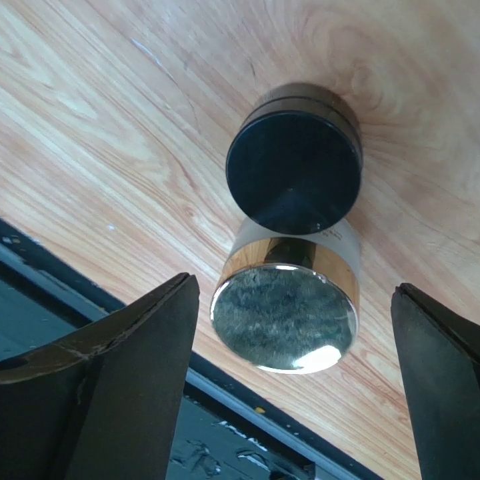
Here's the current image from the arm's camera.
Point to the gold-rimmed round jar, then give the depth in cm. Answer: column 285, row 301, 15.2 centimeters
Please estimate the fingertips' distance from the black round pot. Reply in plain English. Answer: Distance from the claw tips to the black round pot is estimated at 4.5 centimeters.
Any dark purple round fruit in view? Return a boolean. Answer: false
